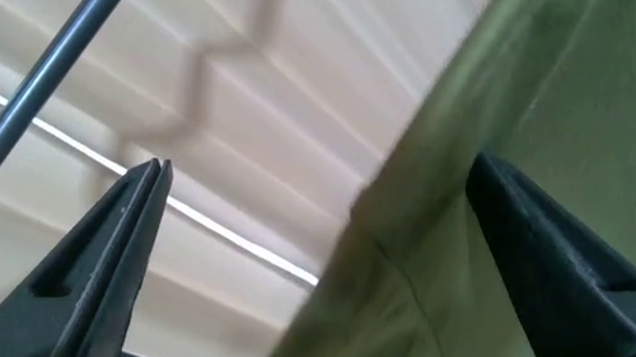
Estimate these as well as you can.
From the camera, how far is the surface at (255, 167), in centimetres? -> 65.9 centimetres.
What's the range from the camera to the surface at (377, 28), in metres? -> 0.684 metres.
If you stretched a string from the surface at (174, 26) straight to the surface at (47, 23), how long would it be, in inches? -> 5.7 inches.
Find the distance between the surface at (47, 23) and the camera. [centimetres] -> 44.8 centimetres.
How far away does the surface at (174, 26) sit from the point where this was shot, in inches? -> 20.4 inches.
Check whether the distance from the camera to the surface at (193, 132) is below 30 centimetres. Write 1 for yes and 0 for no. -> 0
